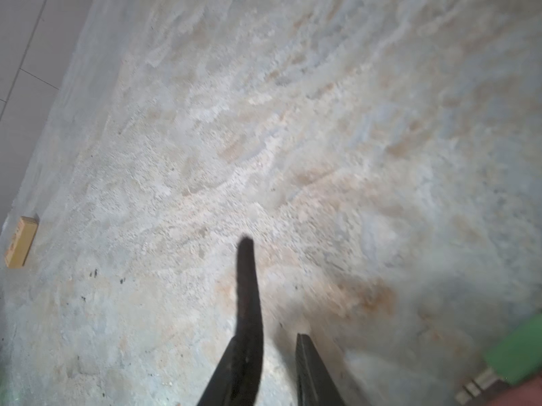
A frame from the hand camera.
Which is nearer to the camera, would you say: point x=486, y=43 or point x=29, y=108?
Point x=486, y=43
Give the depth of point x=57, y=212 relative to the camera.
28.3cm
How far is point x=57, y=212 from point x=509, y=108?
40.6cm
please estimate depth for point x=516, y=245
7.3cm
Along the camera's depth axis, how much farther is point x=265, y=132 than point x=509, y=108?
5.6cm
Can you estimate how far point x=265, y=132 is from point x=192, y=332?
11.9cm
Work out how far point x=192, y=332 is from the camera's viewpoint.
13.1cm
